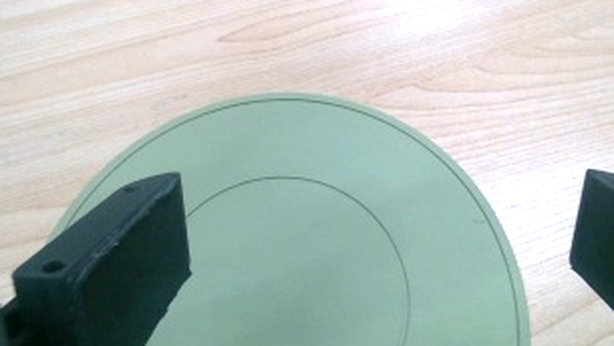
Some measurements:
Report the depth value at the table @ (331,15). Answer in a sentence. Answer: From the lens, the table @ (331,15) is about 20.3 cm away.
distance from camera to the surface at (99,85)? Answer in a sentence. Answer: The depth of the surface at (99,85) is 18.9 cm.
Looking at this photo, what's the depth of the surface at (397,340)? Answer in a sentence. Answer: The scene depth at the surface at (397,340) is 13.2 cm.
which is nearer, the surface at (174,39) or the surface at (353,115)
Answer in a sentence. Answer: Out of the surface at (174,39) and the surface at (353,115), closest to the camera is the surface at (353,115).
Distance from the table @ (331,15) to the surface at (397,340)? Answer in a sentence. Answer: Measured point to point, the surface at (397,340) and the table @ (331,15) are 14.5 cm apart.
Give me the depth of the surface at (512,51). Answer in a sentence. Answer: The z-distance from the camera to the surface at (512,51) is 19.0 cm.
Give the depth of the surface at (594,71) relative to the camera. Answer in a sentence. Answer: The scene depth at the surface at (594,71) is 18.4 cm.
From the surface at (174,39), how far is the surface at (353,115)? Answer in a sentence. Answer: The surface at (174,39) and the surface at (353,115) are 9.1 cm apart.
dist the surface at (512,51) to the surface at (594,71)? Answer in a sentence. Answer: A string stretched from the surface at (512,51) to the surface at (594,71) would measure 3.7 cm.
